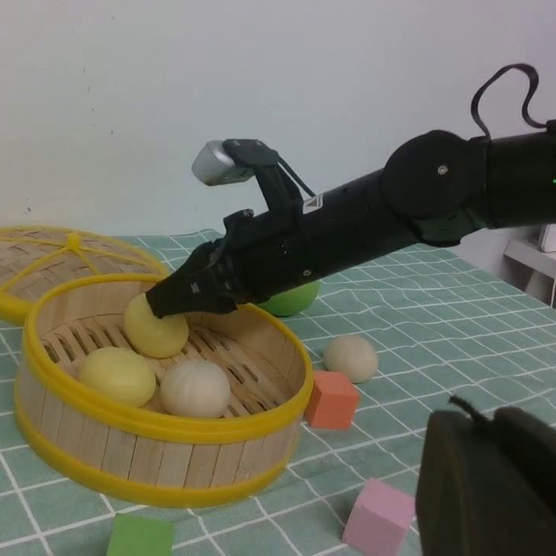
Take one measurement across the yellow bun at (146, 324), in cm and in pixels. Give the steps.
Actual size ≈ 5.6 cm
Edge pixels: (124, 313), (184, 345)
Size in the image = √((184 − 124)² + (345 − 313)²) = 68 px
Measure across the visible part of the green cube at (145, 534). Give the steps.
Actual size ≈ 3.4 cm
Edge pixels: (111, 534), (173, 534)
Size in the image = 173 − 111 = 62 px
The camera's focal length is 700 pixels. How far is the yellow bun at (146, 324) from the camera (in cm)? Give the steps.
Distance from the camera = focal length × actual size ÷ size in the image = 700 × 5.6 ÷ 68 = 57.6 cm
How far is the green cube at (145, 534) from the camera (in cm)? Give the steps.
Distance from the camera = focal length × actual size ÷ size in the image = 700 × 3.4 ÷ 62 = 38.4 cm
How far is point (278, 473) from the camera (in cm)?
49.4
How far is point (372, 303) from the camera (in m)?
0.878
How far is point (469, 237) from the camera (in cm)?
123.3
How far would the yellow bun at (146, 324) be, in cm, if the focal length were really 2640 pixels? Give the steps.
Distance from the camera = focal length × actual size ÷ size in the image = 2640 × 5.6 ÷ 68 = 217.4 cm
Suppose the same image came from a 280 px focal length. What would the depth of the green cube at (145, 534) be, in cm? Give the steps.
Distance from the camera = focal length × actual size ÷ size in the image = 280 × 3.4 ÷ 62 = 15.4 cm
